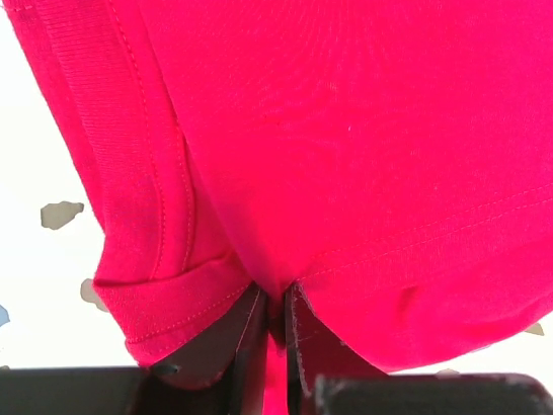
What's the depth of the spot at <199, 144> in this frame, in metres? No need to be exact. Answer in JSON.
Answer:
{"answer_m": 0.12}
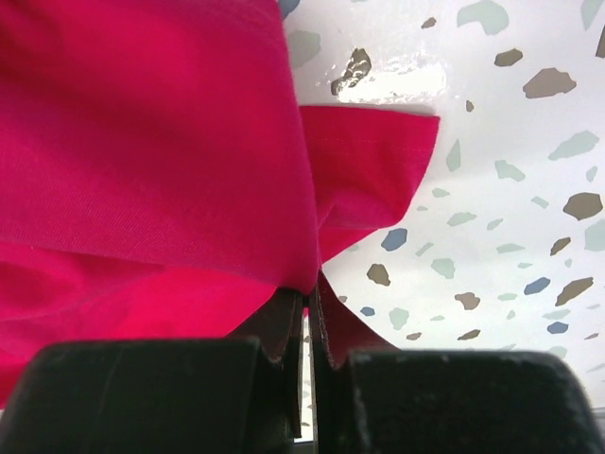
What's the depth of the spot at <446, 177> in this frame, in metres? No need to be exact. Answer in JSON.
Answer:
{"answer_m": 0.17}
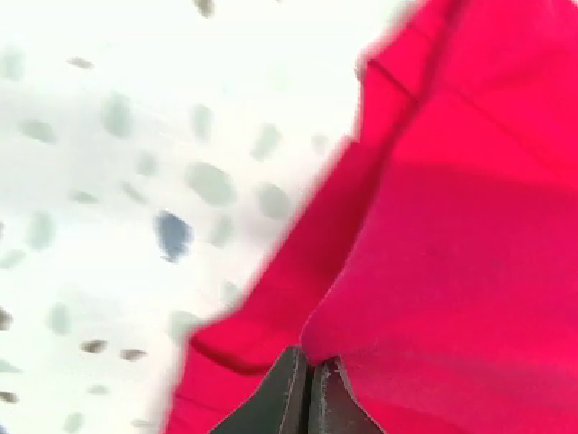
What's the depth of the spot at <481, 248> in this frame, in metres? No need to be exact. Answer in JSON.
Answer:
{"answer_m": 0.24}
